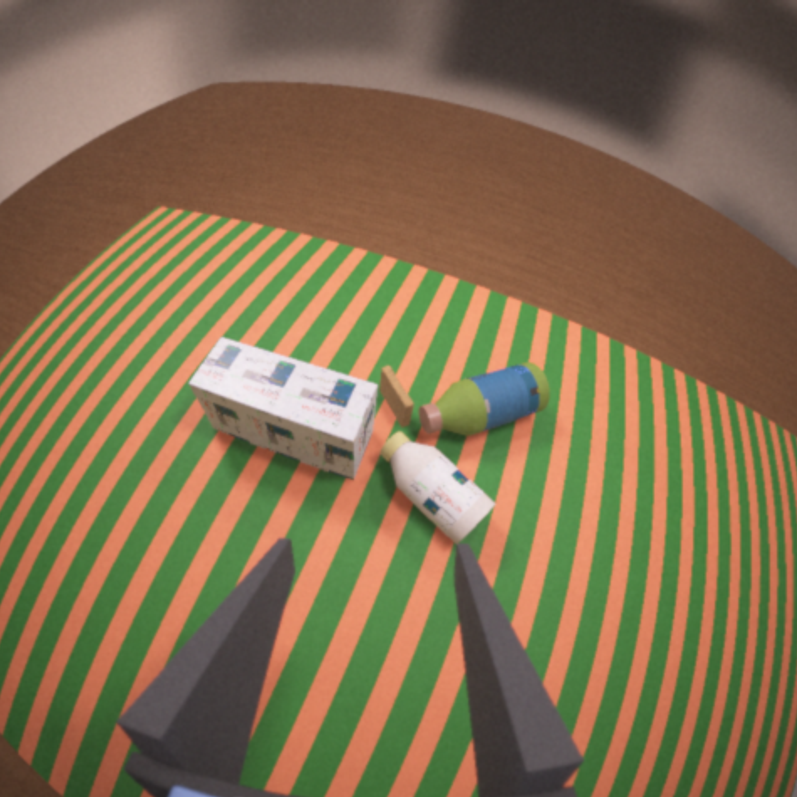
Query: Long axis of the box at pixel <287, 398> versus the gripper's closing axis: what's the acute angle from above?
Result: about 16 degrees
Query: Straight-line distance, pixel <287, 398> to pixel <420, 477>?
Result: about 13.8 centimetres
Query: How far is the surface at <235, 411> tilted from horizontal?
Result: about 90 degrees
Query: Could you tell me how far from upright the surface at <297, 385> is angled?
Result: about 90 degrees
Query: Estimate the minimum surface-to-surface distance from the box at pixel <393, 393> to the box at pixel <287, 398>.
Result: about 3.0 centimetres
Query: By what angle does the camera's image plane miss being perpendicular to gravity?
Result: about 34 degrees
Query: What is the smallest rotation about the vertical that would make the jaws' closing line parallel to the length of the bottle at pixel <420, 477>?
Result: about 45 degrees
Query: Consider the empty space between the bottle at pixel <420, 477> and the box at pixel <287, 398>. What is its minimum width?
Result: about 1.8 centimetres
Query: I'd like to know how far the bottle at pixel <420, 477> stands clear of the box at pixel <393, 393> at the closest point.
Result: about 2.3 centimetres
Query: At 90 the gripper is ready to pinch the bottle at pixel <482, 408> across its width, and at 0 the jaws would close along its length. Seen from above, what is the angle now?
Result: about 23 degrees
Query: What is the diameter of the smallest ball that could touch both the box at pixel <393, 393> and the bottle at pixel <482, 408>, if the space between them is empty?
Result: about 0.8 centimetres
